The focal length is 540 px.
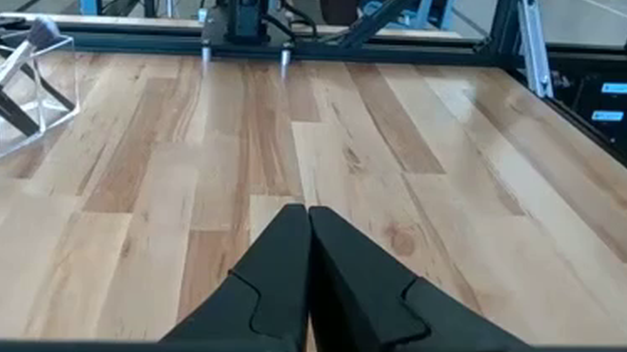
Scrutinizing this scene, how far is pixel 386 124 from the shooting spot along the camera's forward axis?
57.3 cm

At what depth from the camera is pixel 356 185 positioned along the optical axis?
0.459 meters

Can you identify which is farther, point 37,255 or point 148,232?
point 148,232

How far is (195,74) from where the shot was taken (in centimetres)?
65.0

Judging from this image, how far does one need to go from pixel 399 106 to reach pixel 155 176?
304mm

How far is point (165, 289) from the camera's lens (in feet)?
1.083

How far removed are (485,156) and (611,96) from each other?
1.338ft

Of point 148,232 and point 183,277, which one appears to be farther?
point 148,232

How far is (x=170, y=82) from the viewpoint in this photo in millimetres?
620

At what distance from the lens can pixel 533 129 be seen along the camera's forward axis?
0.598 meters

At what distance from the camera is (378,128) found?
1.844ft

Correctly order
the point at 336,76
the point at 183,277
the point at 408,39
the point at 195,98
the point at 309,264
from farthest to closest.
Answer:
the point at 408,39, the point at 336,76, the point at 195,98, the point at 183,277, the point at 309,264

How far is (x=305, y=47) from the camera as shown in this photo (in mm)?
729

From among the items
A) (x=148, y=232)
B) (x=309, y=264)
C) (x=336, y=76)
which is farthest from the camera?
(x=336, y=76)

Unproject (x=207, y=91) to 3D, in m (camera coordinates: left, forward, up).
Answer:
(0.122, 0.605, 0.096)

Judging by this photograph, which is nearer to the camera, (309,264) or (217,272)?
(309,264)

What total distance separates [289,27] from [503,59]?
0.987 ft

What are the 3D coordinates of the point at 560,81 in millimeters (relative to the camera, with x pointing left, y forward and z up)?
(-349, 795, 136)

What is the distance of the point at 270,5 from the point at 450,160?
367 mm

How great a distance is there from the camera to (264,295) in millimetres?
68

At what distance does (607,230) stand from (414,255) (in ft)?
0.538

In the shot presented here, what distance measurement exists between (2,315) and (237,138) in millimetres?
266

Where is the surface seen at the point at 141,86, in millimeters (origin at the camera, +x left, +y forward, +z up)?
(197, 601, 102)
